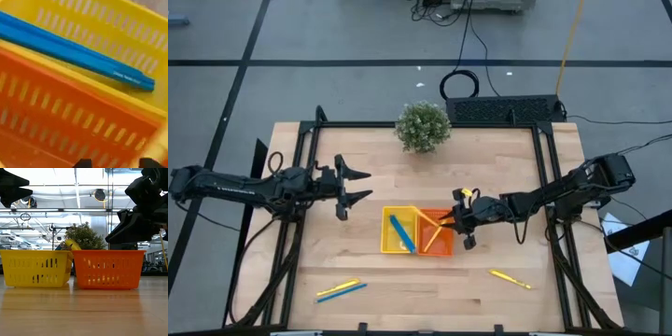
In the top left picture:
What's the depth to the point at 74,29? 28 cm.
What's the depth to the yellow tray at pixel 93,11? 27 cm.
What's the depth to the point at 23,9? 25 cm.
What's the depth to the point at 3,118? 19 cm.
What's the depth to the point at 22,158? 19 cm.
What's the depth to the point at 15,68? 17 cm.
